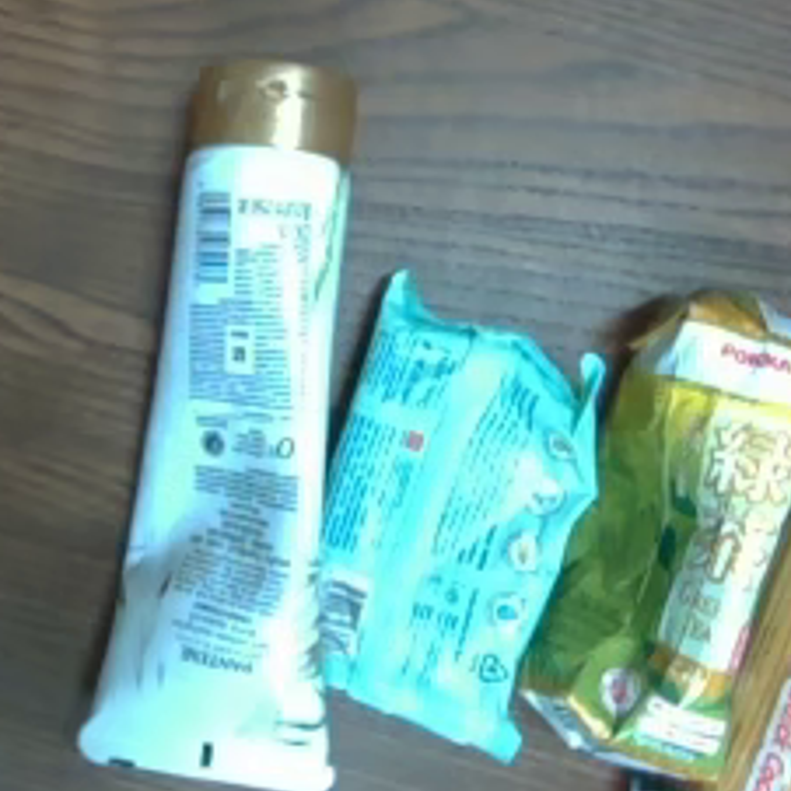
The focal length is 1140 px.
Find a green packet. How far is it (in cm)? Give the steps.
Pixel: (463, 481)
Endpoints: (393, 710), (508, 332)
Size in the image = sqrt((508 - 393)^2 + (710 - 332)^2) = 395 px
True size ≈ 12.0 cm
Depth = focal length * true size / size in the image = 1140 * 12.0 / 395 = 34.6 cm
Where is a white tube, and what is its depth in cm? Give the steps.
Pixel: (208, 691)
Endpoints: (205, 779), (231, 65)
Size in the image = sqrt((231 - 205)^2 + (779 - 65)^2) = 714 px
True size ≈ 21.0 cm
Depth = focal length * true size / size in the image = 1140 * 21.0 / 714 = 33.5 cm
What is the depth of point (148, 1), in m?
0.365
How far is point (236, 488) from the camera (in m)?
0.328
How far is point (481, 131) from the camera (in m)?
0.366
